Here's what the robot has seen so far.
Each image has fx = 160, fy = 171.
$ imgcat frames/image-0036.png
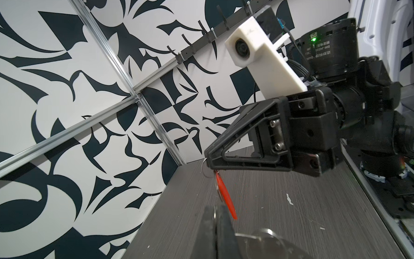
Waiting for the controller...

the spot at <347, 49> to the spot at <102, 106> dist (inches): 30.6
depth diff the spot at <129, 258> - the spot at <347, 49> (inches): 14.3
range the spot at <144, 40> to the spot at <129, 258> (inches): 30.6
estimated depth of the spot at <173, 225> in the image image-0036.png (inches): 21.0
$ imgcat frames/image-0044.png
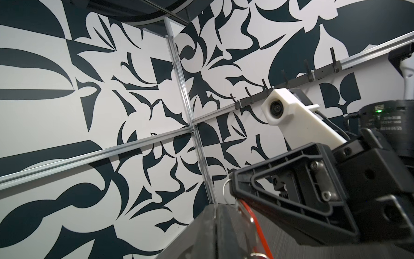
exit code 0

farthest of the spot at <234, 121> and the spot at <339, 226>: spot at <234, 121>
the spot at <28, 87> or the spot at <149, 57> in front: spot at <28, 87>
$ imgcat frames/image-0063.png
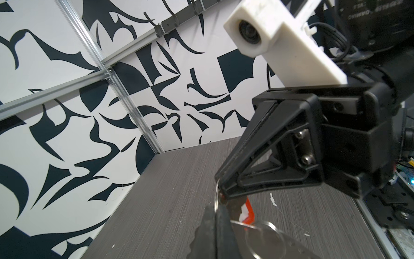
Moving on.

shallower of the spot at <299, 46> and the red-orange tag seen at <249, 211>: spot at <299, 46>
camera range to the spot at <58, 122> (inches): 20.4
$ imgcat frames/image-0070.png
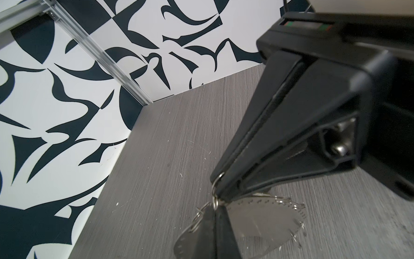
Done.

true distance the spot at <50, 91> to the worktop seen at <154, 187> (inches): 16.7
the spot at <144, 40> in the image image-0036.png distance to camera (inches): 27.2
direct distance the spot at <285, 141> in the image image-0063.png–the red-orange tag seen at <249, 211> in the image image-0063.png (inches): 2.4
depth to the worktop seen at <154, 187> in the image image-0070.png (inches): 16.5
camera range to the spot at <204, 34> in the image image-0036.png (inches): 23.7
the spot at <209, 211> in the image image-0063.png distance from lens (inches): 3.4
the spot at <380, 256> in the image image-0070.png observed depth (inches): 7.0
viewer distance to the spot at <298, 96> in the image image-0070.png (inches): 2.5
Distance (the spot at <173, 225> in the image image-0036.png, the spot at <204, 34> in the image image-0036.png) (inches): 26.1
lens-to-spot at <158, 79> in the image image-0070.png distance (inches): 27.7
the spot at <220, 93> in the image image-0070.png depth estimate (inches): 20.3
